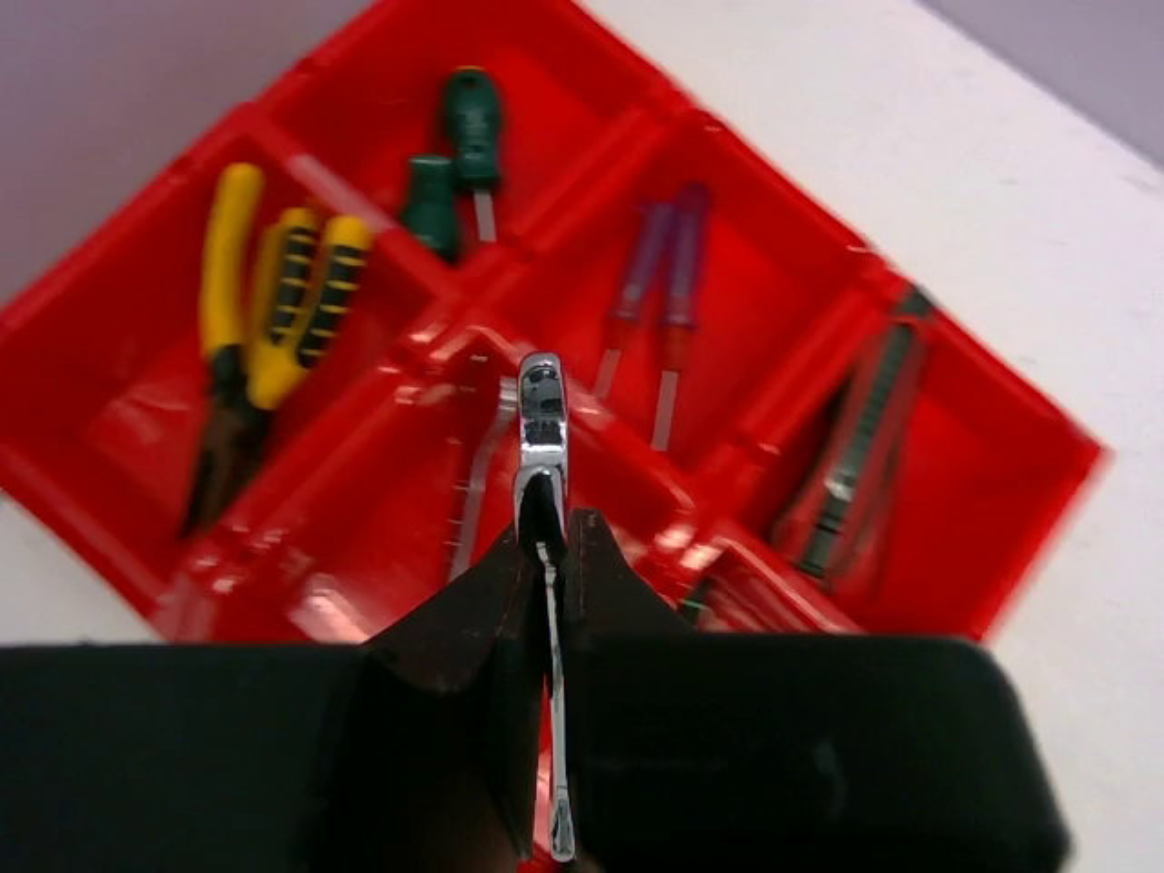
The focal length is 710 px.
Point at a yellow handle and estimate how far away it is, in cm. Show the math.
Pixel: (240, 182)
Endpoints: (216, 351), (240, 163)
Size in the image = sqrt((240 - 216)^2 + (351 - 163)^2) = 190 px
Real size: about 7.4 cm
Distance from the camera = focal length * real size / size in the image = 710 * 7.4 / 190 = 27.7 cm
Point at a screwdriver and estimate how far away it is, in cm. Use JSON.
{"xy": [470, 91], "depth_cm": 34.3}
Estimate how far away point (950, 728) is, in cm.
3.1
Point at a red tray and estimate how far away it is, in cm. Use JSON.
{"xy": [346, 513], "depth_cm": 29.2}
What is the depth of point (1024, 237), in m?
0.406
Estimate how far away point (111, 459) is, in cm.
31.2
